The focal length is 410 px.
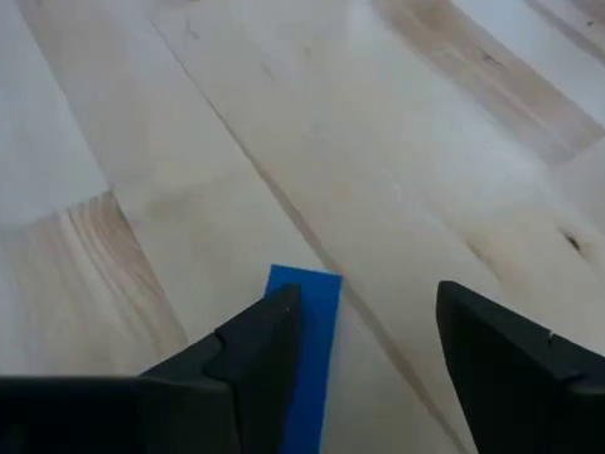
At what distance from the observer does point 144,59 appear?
16.6 centimetres

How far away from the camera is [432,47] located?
179 mm

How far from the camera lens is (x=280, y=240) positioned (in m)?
0.128

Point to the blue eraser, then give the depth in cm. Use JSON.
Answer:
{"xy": [308, 347], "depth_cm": 10.6}

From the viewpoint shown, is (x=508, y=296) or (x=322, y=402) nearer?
(x=322, y=402)

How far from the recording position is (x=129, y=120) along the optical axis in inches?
5.91

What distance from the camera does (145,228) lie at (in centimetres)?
12.9

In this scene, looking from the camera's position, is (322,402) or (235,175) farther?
(235,175)

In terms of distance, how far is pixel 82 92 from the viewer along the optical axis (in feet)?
0.512

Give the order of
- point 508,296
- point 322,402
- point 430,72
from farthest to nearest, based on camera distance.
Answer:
point 430,72 → point 508,296 → point 322,402

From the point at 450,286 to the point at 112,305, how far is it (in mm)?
91

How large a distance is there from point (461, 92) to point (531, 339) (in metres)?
0.126

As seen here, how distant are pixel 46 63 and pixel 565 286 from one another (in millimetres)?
203

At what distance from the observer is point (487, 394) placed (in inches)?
2.97

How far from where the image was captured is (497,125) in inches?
6.19

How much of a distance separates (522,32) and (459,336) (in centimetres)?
17.1

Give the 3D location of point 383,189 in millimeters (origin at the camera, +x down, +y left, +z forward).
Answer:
(-13, -28, 139)

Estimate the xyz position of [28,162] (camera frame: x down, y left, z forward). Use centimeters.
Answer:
(-2.1, 8.9, 13.9)
